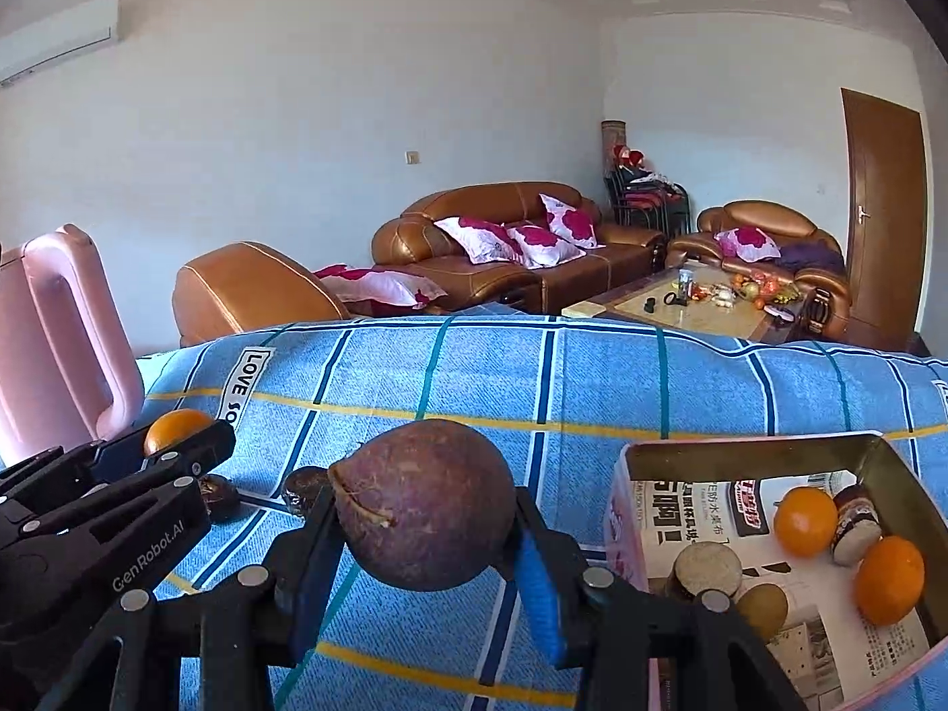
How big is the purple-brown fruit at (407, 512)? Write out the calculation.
Actual span ~ 4.3 cm
Opposite edges: (346, 535), (511, 476)
Span in the image = sqrt((511 - 346)**2 + (535 - 476)**2) = 175 px
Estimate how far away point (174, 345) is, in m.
1.937
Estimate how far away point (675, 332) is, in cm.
25.3
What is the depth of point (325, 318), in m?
0.995
